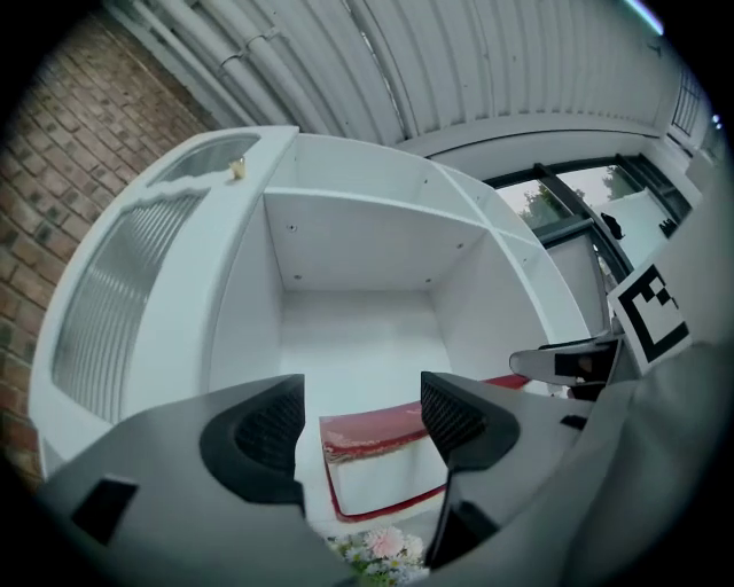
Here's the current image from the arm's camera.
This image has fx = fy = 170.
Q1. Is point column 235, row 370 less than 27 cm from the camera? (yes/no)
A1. yes

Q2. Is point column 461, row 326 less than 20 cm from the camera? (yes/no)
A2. no

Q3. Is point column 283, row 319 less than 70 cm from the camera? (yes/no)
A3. yes

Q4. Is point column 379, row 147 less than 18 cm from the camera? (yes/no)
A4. no

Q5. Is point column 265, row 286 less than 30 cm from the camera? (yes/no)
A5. yes

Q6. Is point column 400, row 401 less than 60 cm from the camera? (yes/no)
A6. yes

